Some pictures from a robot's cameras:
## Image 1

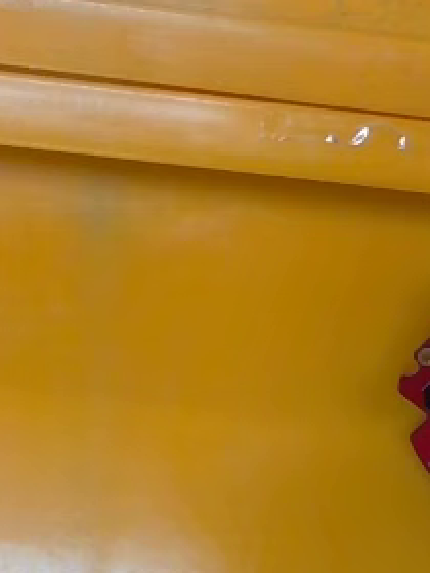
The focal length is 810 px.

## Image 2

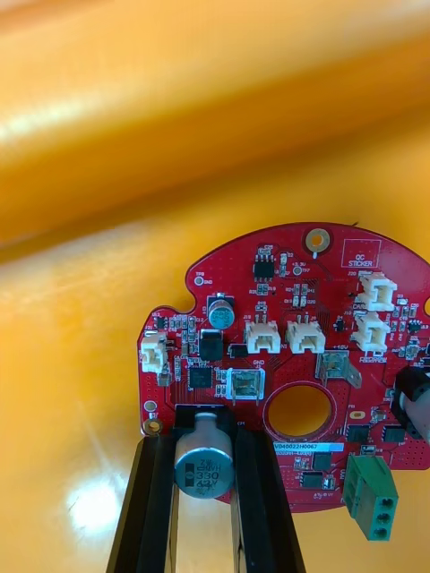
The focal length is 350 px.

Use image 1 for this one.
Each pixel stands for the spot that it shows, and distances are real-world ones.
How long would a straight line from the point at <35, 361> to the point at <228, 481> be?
approx 7.2 cm

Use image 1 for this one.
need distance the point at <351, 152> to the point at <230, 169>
Estimated: 2.6 cm.

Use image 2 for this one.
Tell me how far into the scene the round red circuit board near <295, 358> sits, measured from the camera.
Roughly 10.0 cm from the viewpoint.

